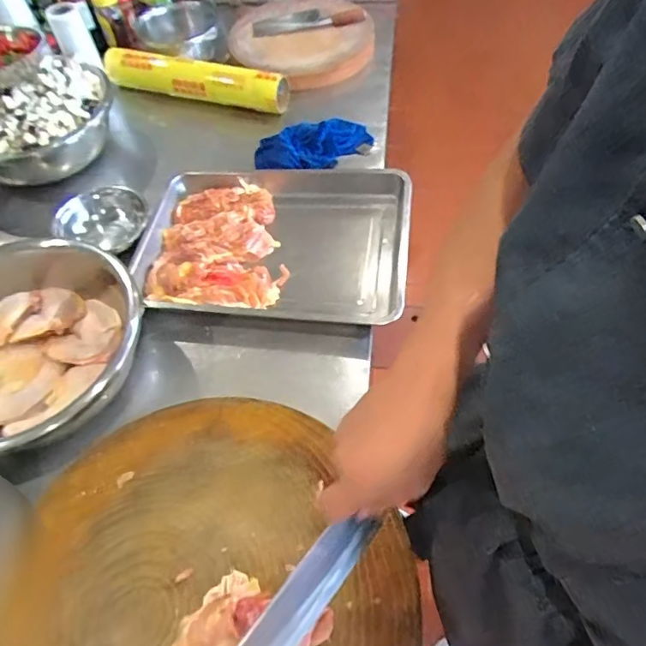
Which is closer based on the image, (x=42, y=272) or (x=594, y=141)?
(x=594, y=141)

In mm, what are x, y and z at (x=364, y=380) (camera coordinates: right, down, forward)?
(66, 91, 789)

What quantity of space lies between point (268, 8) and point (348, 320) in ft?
3.611

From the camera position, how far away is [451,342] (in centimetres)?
39.3

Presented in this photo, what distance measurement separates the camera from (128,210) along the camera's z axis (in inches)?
40.84

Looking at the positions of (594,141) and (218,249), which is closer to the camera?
(594,141)

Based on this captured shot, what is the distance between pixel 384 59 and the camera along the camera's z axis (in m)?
1.277

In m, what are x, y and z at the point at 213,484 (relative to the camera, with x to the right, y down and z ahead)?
(-0.132, 0.194, 0.601)

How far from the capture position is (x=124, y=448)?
635 mm

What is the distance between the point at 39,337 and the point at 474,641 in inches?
28.39

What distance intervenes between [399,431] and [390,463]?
0.025 m

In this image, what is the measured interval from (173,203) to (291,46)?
0.563 m

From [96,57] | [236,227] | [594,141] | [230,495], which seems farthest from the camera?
[96,57]

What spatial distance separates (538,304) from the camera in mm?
275

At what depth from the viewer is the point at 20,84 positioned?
974 mm

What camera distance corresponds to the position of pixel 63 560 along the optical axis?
0.566 meters

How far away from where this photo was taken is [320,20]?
130.2 cm

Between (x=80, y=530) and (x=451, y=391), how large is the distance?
1.552 feet

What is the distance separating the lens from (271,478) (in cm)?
59.9

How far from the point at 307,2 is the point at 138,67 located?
0.486 meters

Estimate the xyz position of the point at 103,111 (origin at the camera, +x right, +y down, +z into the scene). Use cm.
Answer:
(-47.0, -45.2, 106.8)

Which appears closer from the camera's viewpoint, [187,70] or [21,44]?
[21,44]

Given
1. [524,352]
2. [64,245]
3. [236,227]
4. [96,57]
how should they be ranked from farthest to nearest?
[96,57] > [236,227] > [64,245] > [524,352]
